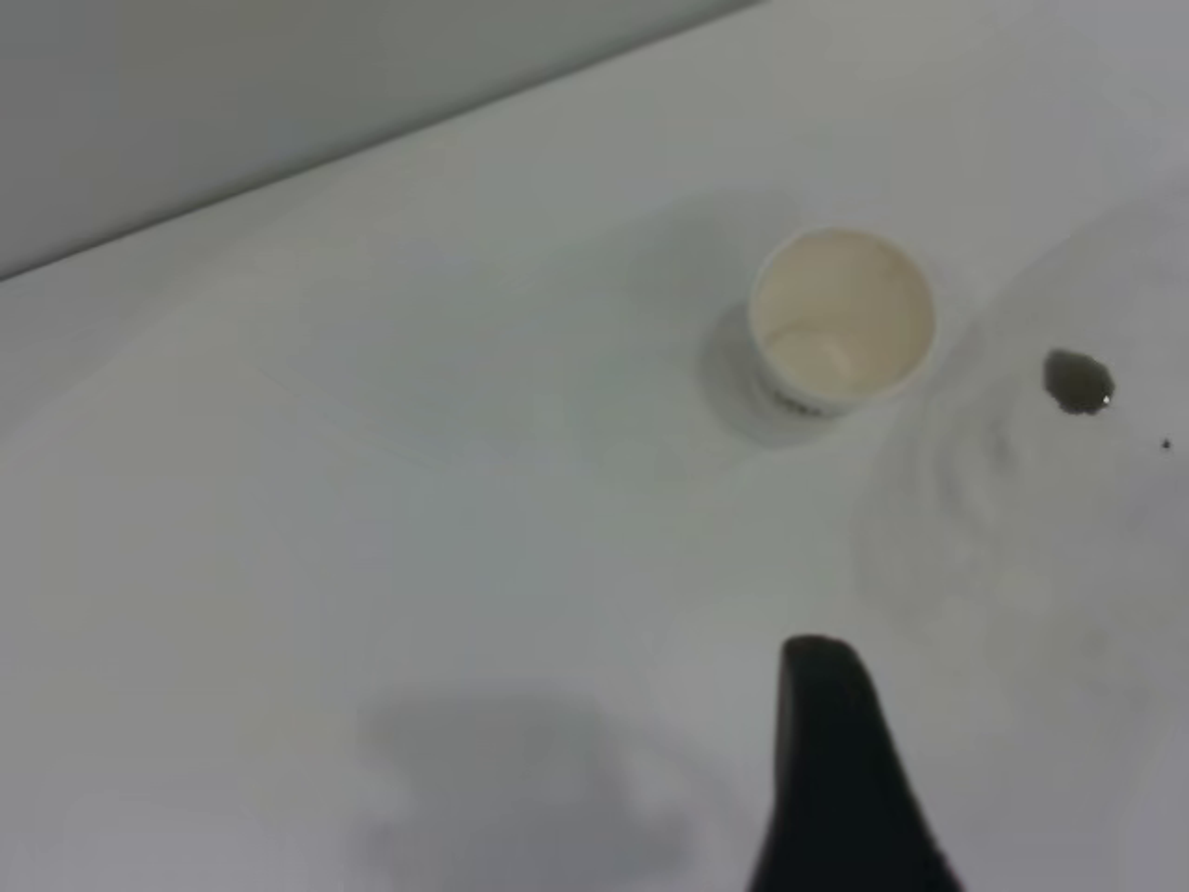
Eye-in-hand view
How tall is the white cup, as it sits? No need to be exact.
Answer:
~90 mm
